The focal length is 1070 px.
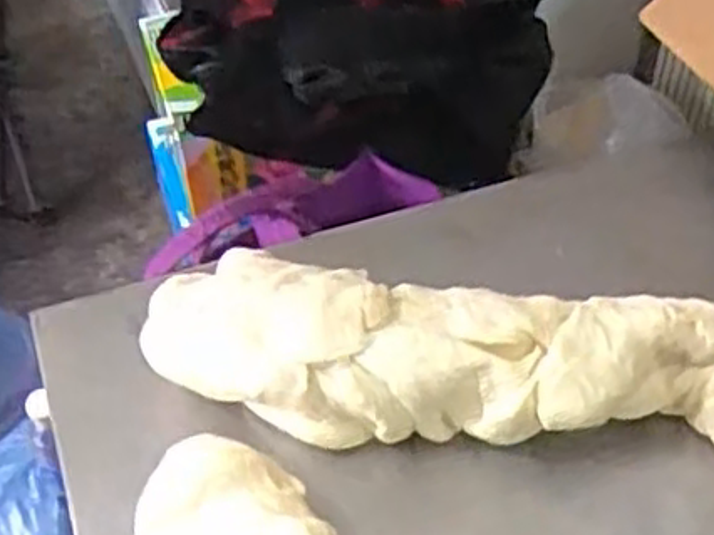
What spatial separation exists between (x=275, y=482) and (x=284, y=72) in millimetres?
501

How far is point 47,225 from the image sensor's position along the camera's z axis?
72.87 inches

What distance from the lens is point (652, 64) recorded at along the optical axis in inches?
42.57

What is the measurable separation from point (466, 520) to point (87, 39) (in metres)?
1.93

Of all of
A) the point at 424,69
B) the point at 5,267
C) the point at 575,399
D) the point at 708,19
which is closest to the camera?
the point at 575,399

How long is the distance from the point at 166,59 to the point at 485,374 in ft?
1.82

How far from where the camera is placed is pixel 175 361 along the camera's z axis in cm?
57.3

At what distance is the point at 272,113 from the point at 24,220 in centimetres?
103.3

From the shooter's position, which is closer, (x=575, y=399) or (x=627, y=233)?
(x=575, y=399)

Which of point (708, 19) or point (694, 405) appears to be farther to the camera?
point (708, 19)

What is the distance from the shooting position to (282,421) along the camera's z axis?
0.57m

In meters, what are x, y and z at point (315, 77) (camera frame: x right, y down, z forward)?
(-0.036, -0.165, 0.934)

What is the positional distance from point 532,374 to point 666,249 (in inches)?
6.86

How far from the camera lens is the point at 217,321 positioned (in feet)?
1.83

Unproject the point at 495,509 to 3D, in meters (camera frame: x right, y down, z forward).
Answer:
(0.072, 0.125, 0.553)

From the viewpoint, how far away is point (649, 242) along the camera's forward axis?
68.3cm

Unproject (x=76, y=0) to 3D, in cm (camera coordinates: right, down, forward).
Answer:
(-59.7, -56.7, 227.4)

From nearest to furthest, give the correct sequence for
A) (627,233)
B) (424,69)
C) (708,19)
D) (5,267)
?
1. (627,233)
2. (708,19)
3. (424,69)
4. (5,267)

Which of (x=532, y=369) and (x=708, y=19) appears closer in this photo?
(x=532, y=369)

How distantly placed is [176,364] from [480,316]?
16.4 centimetres

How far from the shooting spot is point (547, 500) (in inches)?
22.01

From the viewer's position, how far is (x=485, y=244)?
69.0 centimetres

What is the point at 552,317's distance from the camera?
577mm
